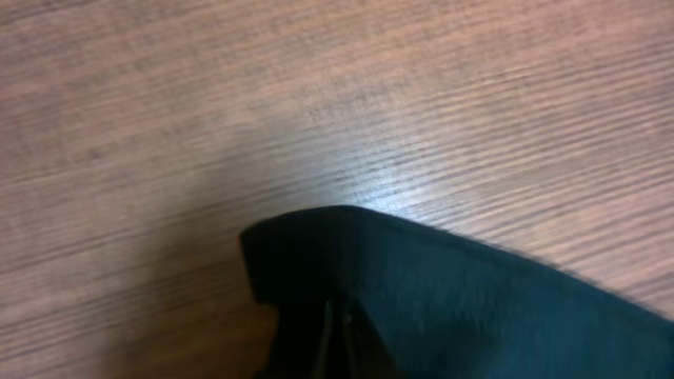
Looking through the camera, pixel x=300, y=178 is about 10.8 centimetres away.
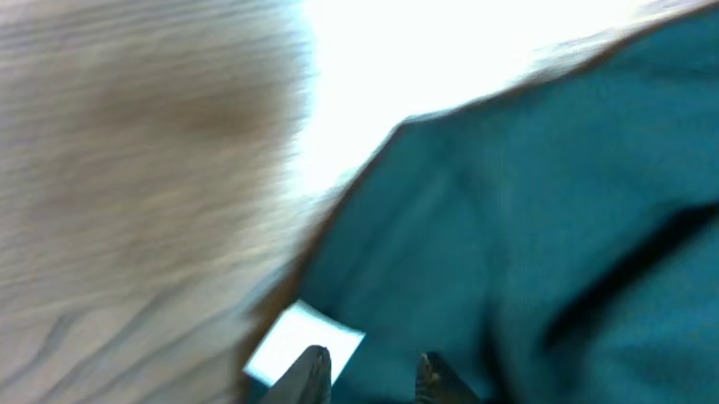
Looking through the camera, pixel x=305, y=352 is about 8.7 centimetres away.
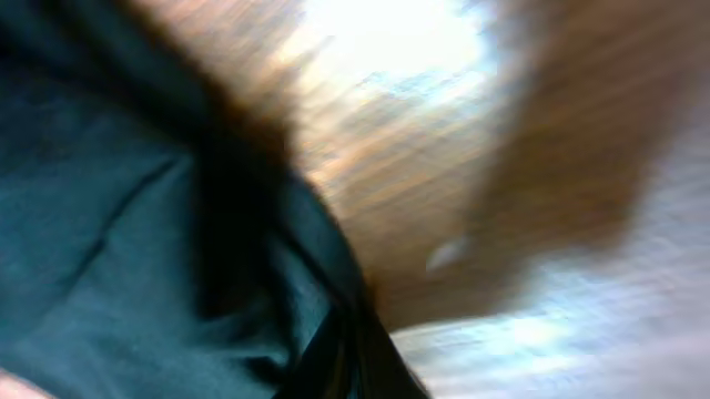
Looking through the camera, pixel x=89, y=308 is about 12.2 centimetres away.
